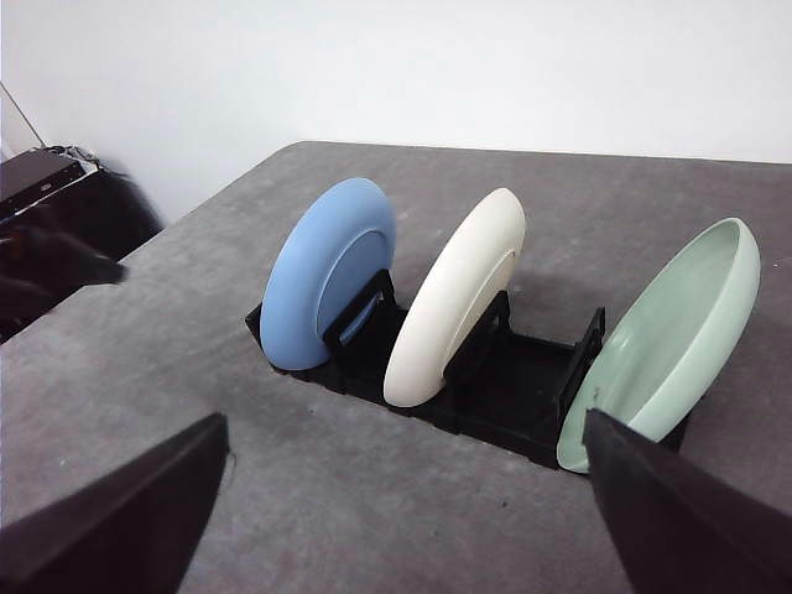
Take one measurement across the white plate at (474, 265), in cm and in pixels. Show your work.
Actual size ≈ 18.0 cm
Edges: (388, 403), (517, 200)
Size in pixels = √((517 − 388)² + (403 − 200)²) = 241 px
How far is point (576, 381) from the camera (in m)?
0.440
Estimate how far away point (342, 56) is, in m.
0.923
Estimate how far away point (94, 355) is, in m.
0.729
